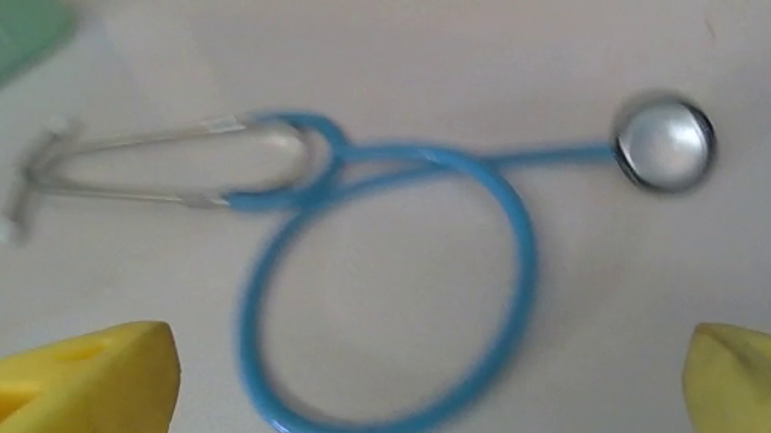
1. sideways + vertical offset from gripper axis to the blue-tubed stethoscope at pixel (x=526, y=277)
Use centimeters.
3.9 cm to the right; 9.1 cm down
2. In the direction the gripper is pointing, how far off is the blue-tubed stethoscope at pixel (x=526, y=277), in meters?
0.128 m
